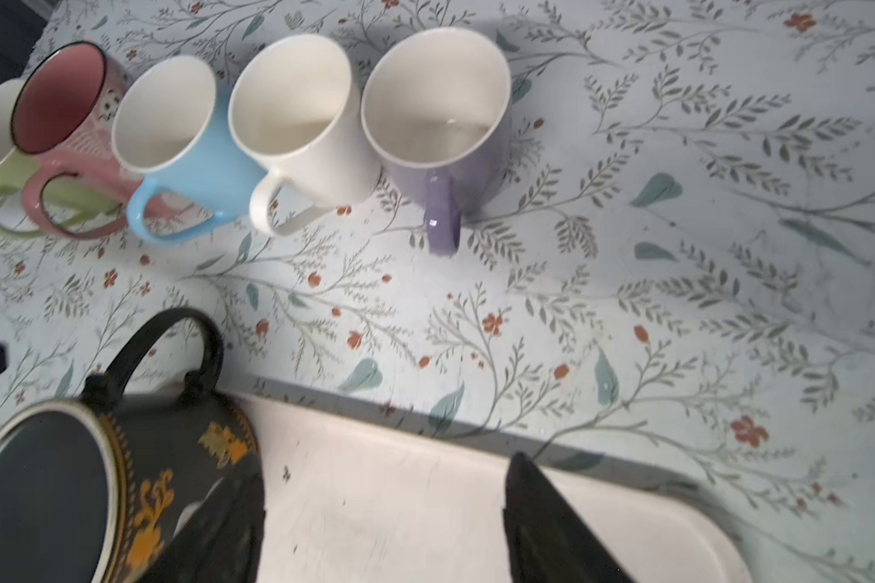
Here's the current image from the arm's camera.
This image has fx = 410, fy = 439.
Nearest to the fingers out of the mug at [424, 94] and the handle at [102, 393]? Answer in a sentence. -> Closest is the handle.
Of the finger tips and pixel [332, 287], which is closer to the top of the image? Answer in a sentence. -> Pixel [332, 287] is closer to the top edge than the finger tips.
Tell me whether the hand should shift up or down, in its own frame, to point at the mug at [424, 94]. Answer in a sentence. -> For pointing at the mug at [424, 94], the required vertical shift in the end effector's frame is up.
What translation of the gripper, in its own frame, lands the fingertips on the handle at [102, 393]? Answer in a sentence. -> You'd move 0.145 m left, 0.074 m down and 0.096 m forward.
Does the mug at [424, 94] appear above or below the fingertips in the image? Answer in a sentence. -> In the image, the mug at [424, 94] is above the fingertips.
